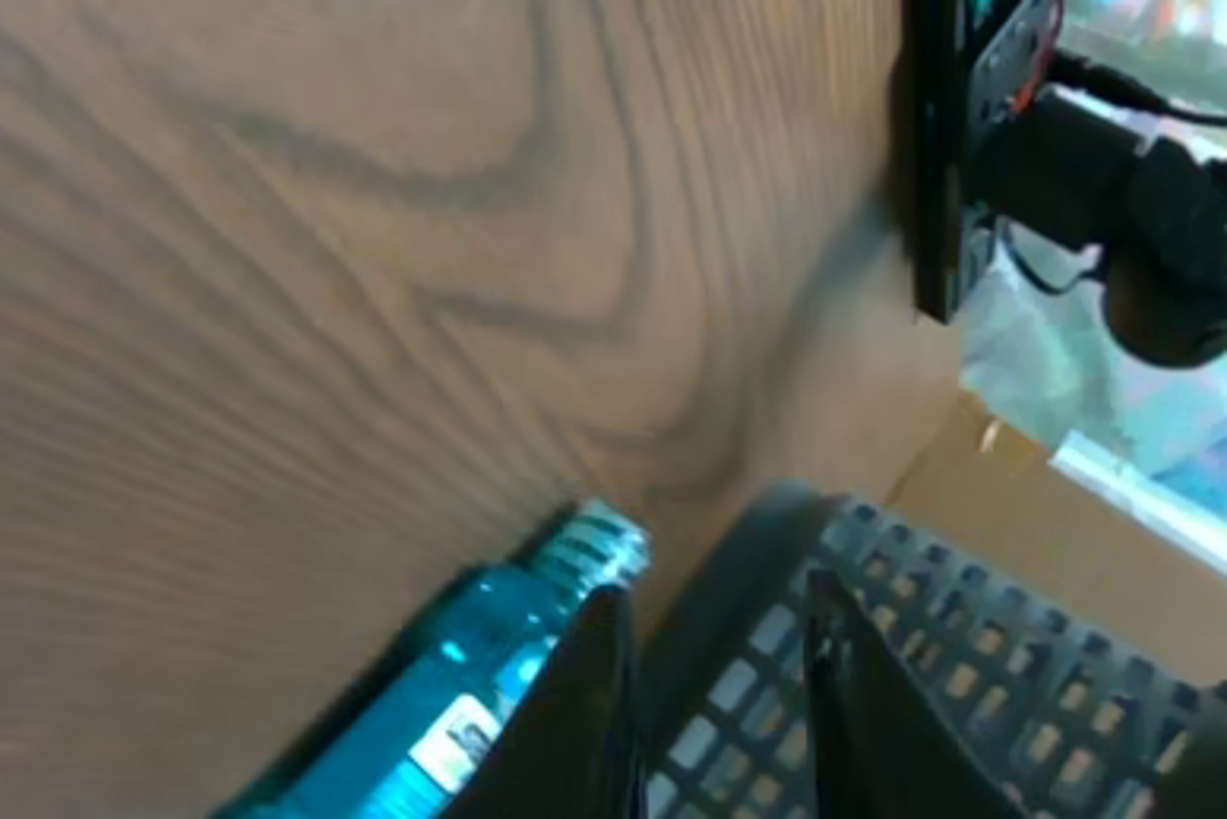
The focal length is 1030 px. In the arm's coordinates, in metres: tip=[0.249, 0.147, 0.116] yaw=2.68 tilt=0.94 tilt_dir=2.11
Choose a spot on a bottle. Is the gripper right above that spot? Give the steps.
Bottle: pixel (377, 782)
Going straight down, the gripper lands at: (34, 75)
Offset right in the image ~ -0.028 m, after correcting for the viewing angle (in raw pixels, the point is right of the landing spot)
Offset up in the image ~ -0.234 m
Image right, in the arm's axes = (cos(yaw), sin(yaw)) = (cos(2.68), sin(2.68)) = (-0.895, 0.445)
Image up, in the arm's axes = (-sin(yaw), cos(yaw)) = (-0.445, -0.895)
Move = offset right * image right + offset up * image up = -0.028 * (-0.895, 0.445) + (-0.234) * (-0.445, -0.895) = (0.129, 0.197) m
New position = tip + move = (0.249, 0.147) + (0.129, 0.197) = (0.378, 0.344) m
Length of the move = sqrt(0.129**2 + 0.197**2) = 0.235 m
Lined up (within 0.02 m)? 0.235 >= 0.02, so no
